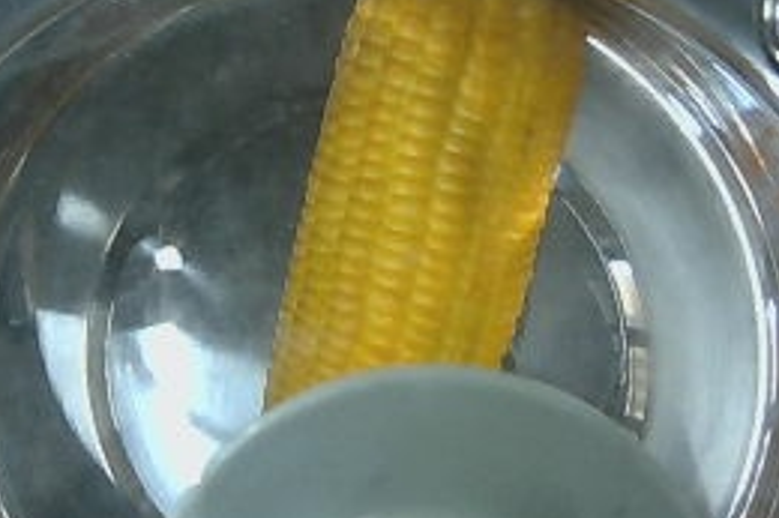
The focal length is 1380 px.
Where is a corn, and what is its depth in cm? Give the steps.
Position in the image: (456, 70)
Edges: (313, 169), (540, 225)
Apparent size = √((540 − 313)² + (225 − 169)²) = 234 px
Real size ≈ 4.8 cm
Depth = focal length × real size ÷ apparent size = 1380 × 4.8 ÷ 234 = 28.3 cm
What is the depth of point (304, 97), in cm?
30.9
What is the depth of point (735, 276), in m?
0.307
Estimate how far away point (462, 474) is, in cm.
15.5
